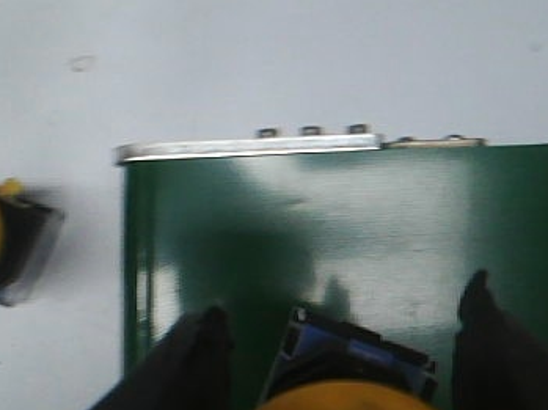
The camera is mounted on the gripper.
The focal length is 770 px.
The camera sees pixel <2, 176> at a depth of 0.302m.
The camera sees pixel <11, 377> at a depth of 0.296m.
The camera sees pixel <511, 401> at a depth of 0.100m.
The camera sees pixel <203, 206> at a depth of 0.234m.
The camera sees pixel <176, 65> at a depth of 0.307m.
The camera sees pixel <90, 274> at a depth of 0.299m.
